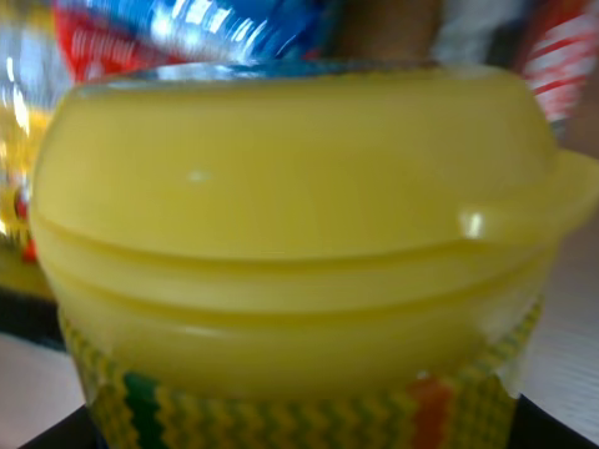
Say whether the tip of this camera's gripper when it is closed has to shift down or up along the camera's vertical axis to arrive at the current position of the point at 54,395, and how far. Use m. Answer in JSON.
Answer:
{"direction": "down", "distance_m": 0.099}

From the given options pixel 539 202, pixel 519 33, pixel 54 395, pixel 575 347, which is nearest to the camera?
pixel 519 33

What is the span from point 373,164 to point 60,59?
0.14m

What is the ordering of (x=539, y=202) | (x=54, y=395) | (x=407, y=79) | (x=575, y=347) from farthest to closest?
(x=54, y=395) > (x=575, y=347) > (x=539, y=202) > (x=407, y=79)

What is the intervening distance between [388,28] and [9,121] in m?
0.18

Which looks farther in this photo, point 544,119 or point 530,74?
point 544,119

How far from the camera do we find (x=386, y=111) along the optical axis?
0.18m

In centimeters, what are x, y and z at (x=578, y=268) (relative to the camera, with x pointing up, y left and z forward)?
(-2.6, -16.1, 23.1)

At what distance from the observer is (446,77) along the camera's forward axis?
190mm

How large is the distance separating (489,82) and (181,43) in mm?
142

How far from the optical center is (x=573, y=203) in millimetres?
213

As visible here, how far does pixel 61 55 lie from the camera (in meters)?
0.17

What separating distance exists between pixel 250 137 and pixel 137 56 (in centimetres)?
5.5

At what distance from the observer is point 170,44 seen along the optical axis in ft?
0.51

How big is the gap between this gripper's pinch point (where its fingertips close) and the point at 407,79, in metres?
0.15

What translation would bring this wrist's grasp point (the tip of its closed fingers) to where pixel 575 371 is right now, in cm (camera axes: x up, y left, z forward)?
(-6.3, -18.2, 16.9)

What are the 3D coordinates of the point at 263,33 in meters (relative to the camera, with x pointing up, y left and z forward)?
(0.069, 0.013, 0.145)

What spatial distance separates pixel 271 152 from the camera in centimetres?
17.3

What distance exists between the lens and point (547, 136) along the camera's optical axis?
20.0cm

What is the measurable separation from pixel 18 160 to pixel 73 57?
59 millimetres

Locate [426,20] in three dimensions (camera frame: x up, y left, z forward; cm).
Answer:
(9.2, -5.7, 18.1)

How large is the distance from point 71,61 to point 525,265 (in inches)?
9.66

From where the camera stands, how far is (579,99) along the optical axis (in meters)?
0.19

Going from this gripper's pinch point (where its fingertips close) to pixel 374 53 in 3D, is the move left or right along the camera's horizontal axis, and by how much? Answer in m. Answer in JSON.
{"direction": "right", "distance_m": 0.035}

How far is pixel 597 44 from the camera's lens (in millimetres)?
181

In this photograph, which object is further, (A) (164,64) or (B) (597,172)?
(B) (597,172)
